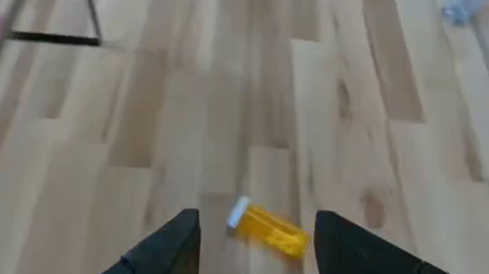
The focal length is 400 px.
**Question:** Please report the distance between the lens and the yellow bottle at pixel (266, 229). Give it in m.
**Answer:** Around 0.319 meters.

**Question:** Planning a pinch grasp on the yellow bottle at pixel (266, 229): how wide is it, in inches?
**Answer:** About 1.0 inches.

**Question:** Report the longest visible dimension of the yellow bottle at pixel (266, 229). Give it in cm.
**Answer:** 6.8 centimeters or so.

